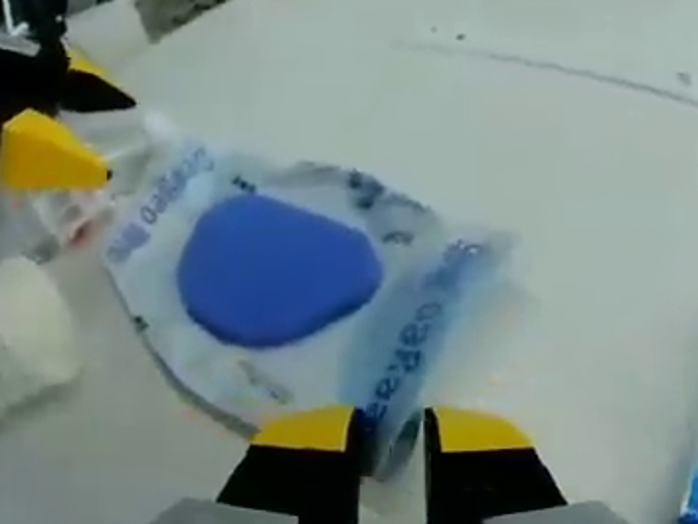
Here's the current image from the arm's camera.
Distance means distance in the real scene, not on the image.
The distance from point (169,10) to point (548,184) is 4.934 metres.
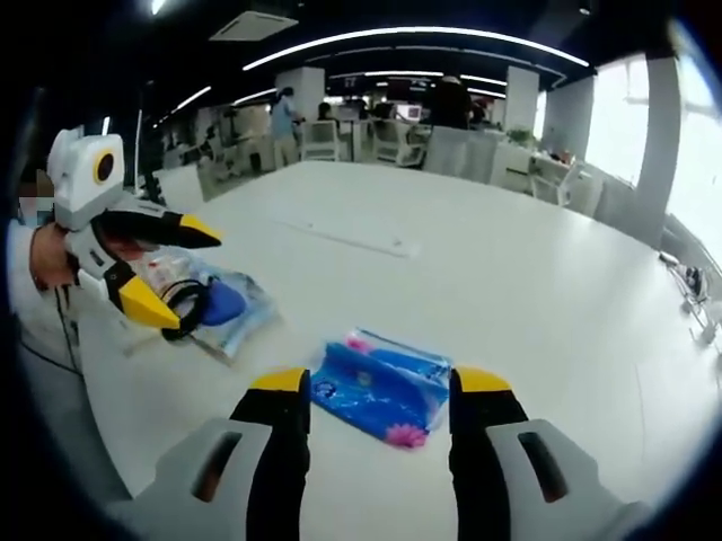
The distance from the table at (508,259) to the tissue pack at (378,389) is 0.350 metres.
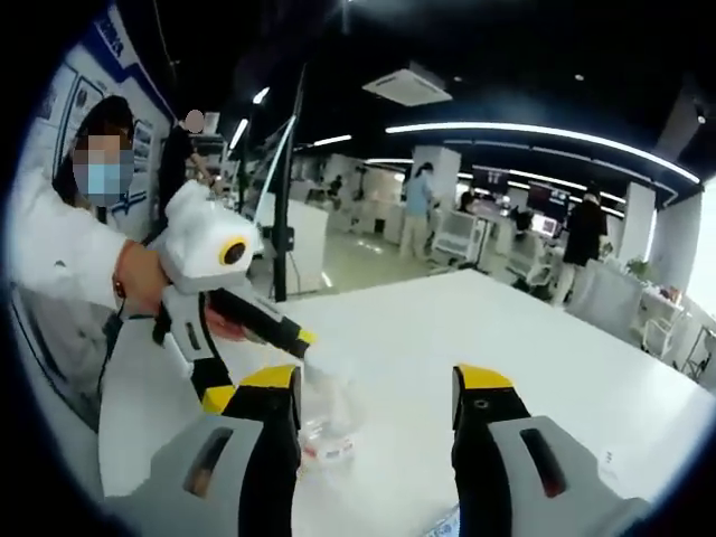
The distance from point (515,270) to the bottle at (324,417) is 2.806 metres.
